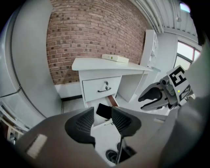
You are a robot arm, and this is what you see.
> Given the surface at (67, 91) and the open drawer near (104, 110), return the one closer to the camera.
The open drawer near (104, 110)
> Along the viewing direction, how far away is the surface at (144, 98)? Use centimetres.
About 15.9 centimetres
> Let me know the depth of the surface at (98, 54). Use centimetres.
About 72.1 centimetres
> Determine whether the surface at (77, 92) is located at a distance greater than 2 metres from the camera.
No
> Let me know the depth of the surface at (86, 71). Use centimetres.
About 24.6 centimetres
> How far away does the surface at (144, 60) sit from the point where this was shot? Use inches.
About 45.5 inches
